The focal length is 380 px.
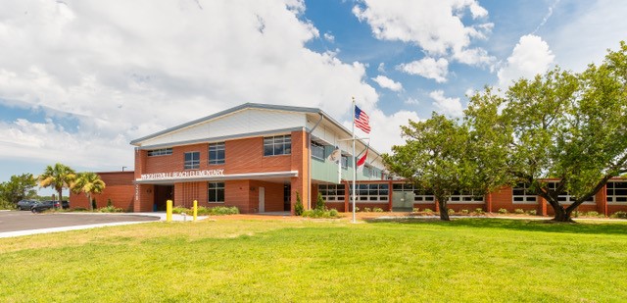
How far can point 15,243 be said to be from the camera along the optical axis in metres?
12.3

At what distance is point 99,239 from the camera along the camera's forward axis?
506 inches

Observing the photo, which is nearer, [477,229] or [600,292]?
[600,292]

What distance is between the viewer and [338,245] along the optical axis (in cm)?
1093

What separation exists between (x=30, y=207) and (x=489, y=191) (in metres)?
49.2

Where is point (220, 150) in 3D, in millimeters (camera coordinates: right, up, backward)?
(-8032, 85, -32938)

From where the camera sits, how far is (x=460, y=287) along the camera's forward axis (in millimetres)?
6484

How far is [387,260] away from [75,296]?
20.2ft

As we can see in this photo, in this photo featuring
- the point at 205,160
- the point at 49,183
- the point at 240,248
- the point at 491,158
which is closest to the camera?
the point at 240,248

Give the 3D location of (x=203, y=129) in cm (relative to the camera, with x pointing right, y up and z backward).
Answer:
(-976, 191, -3362)

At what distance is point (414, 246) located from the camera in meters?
10.7

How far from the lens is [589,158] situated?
19203 millimetres

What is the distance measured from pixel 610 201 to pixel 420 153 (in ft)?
59.1

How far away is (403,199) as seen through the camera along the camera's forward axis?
115 ft

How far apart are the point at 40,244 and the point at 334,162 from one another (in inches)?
979

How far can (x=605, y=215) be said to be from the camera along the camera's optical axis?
29.1 m

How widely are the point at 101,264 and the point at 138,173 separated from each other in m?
31.3

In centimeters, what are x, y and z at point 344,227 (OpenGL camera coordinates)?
(144, -353, -1775)

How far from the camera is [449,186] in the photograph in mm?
23219

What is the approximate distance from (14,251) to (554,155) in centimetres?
2374

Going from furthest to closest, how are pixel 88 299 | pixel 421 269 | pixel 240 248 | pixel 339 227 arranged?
pixel 339 227 → pixel 240 248 → pixel 421 269 → pixel 88 299

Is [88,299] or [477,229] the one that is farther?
[477,229]
